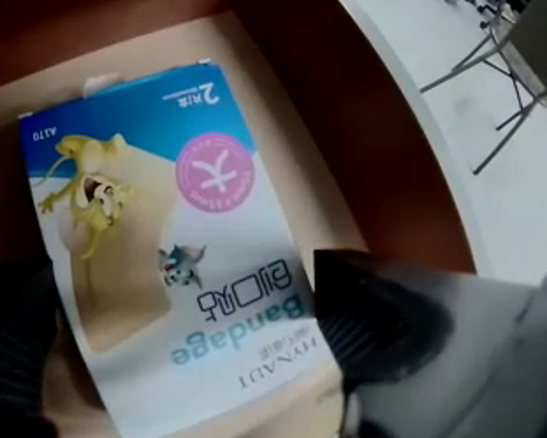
- So how far away from us is the surface at (x=20, y=99) in this picture? A rough figure will do.
- 8 cm
- Guess how far the surface at (x=29, y=88) is from the lens. A rough figure will do.
- 8 cm
- Please compute the straight-line distance between the surface at (x=29, y=88) and the surface at (x=206, y=285). A rough figure will do.
- 13 cm
- The surface at (x=350, y=4) — depth? A rough figure will do.
- 10 cm
- I'd like the distance from the camera to the surface at (x=234, y=289). A rough figure will do.
- 10 cm
- Camera-to-surface at (x=218, y=236) range? A rough figure will do.
- 10 cm
- Please give distance of the surface at (x=421, y=171) from the surface at (x=350, y=4). A rough figure will do.
- 8 cm
- What distance is there between the surface at (x=218, y=236) and the surface at (x=20, y=99)? A rough figure will do.
- 12 cm
